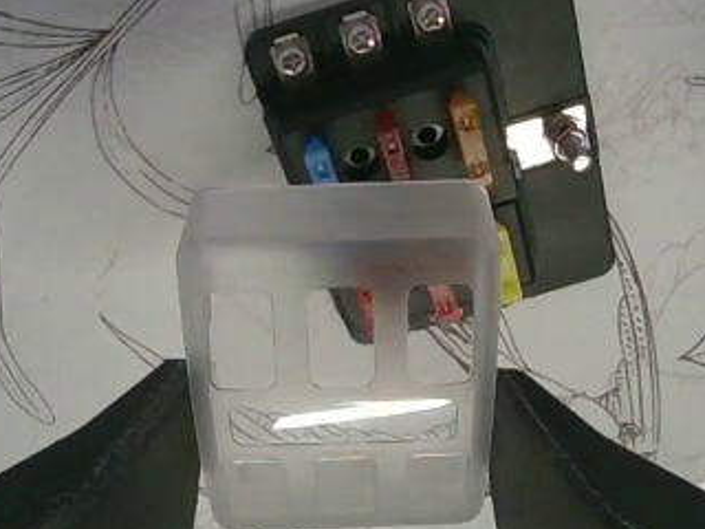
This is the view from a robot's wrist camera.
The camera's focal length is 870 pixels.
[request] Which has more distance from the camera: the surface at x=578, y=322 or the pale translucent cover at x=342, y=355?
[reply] the surface at x=578, y=322
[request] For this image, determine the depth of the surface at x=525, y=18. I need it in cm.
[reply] 18.5 centimetres
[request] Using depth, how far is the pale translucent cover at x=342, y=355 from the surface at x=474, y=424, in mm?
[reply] 26 millimetres
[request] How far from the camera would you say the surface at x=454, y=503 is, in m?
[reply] 0.152 metres
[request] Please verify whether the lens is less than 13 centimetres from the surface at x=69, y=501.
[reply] yes
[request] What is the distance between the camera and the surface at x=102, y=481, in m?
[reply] 0.093 metres
